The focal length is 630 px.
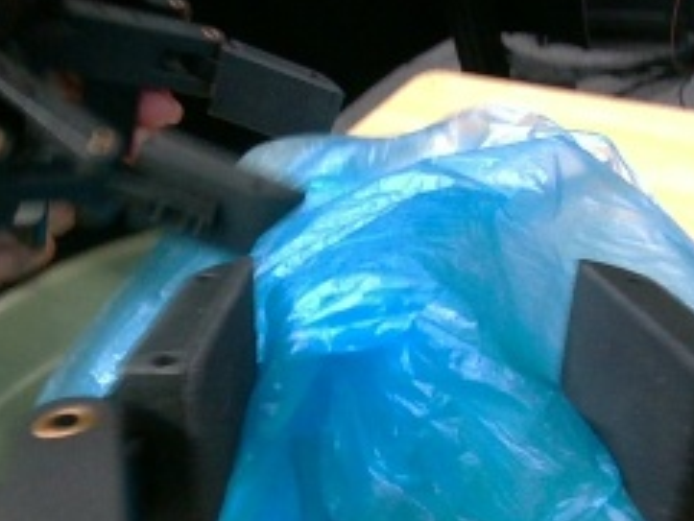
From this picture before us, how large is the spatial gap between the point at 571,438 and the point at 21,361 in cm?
19.0

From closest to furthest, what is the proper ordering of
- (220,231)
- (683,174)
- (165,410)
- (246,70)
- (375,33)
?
(165,410)
(220,231)
(246,70)
(683,174)
(375,33)

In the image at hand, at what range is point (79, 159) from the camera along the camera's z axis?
140 mm

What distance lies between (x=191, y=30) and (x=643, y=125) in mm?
391

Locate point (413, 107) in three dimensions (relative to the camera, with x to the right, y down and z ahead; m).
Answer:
(0.064, -0.148, 0.614)

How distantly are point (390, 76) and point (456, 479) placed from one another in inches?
60.74

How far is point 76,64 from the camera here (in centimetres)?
19.0

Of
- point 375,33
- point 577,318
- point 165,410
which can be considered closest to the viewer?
point 165,410

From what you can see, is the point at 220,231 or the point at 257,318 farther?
the point at 220,231

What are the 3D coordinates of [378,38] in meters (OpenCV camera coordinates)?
(0.075, -0.525, 1.496)

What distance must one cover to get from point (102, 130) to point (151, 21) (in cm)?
6.8

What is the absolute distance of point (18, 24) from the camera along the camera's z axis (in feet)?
0.57

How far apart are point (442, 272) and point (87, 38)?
13.3cm

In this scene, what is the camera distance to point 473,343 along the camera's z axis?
4.56 inches

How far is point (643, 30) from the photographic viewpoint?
1483 mm

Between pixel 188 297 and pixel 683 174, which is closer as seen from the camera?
pixel 188 297

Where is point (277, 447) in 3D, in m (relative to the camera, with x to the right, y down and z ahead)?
(-0.012, 0.034, 0.112)

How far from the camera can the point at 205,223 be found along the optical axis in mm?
141

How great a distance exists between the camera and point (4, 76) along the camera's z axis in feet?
0.47

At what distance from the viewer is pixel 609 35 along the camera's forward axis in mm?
1542

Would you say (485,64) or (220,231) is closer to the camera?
(220,231)

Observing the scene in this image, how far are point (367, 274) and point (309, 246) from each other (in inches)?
0.70

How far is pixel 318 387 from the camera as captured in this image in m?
0.11
